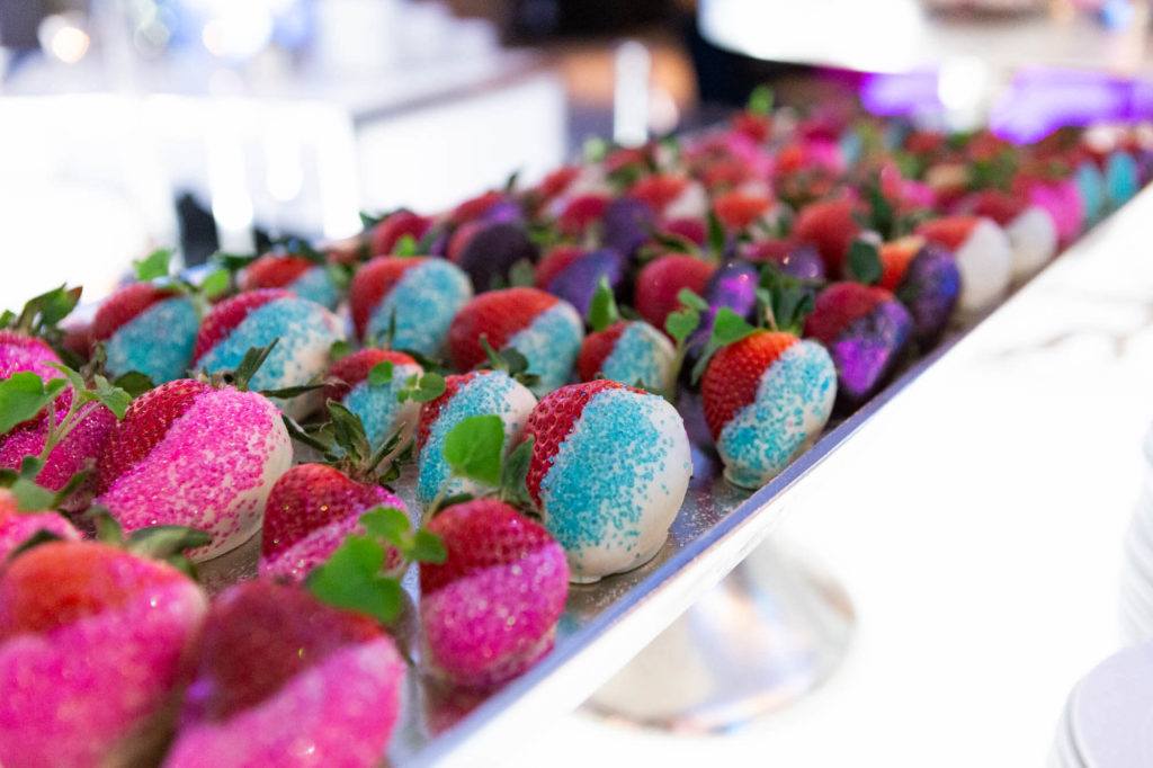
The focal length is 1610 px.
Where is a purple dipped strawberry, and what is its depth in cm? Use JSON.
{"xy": [859, 337], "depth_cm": 45.8}
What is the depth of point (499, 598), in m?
0.327
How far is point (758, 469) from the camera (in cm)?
41.8
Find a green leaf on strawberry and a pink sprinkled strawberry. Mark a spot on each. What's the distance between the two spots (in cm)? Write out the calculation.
Green leaf on strawberry: at (357, 580), depth ≈ 31.1 cm
Pink sprinkled strawberry: at (194, 462), depth ≈ 36.4 cm
Offset across the image ≈ 4.9 cm
Depth offset = 36.4 − 31.1 = 5.3 cm
Distance = √(offset across the image² + depth offset²) = √(4.9² + 5.3²) = 7.2 cm
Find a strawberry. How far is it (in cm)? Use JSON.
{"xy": [607, 474], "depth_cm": 36.7}
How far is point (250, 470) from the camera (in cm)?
37.1
